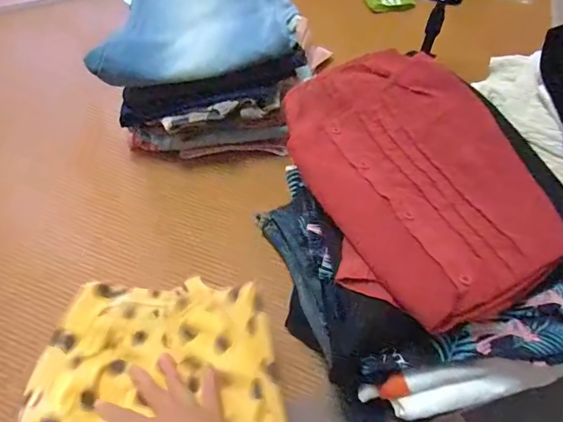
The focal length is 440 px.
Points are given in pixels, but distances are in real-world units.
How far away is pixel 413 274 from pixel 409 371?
0.10m

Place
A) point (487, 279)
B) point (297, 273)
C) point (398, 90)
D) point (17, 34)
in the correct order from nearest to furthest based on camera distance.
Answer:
1. point (487, 279)
2. point (398, 90)
3. point (297, 273)
4. point (17, 34)

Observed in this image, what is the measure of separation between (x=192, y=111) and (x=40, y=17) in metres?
0.49

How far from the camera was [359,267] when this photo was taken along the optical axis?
41.0 centimetres

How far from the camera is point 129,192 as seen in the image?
2.275 ft

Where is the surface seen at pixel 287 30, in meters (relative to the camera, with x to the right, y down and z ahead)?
(0.009, -0.237, 0.577)

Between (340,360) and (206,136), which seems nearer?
(340,360)

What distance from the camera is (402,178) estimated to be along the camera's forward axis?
1.494ft

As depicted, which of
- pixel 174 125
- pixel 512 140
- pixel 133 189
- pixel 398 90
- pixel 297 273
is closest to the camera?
pixel 512 140

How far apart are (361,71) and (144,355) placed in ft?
1.37

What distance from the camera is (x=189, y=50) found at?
1.906 ft

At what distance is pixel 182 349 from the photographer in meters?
0.51

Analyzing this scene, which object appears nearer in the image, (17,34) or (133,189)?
(133,189)

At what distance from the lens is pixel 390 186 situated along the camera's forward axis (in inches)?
17.67

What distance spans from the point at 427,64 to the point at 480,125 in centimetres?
9.6

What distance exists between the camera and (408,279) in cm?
39.0

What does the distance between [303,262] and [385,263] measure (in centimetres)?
14.5

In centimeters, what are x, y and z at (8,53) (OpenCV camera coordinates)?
(-51.2, -29.7, 84.9)

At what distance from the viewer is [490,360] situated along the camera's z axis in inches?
15.90

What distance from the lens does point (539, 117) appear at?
1.539ft

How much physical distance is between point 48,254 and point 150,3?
39.2 centimetres

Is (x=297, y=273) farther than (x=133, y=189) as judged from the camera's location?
No

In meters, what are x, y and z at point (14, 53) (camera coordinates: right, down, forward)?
(-0.504, -0.300, 0.855)
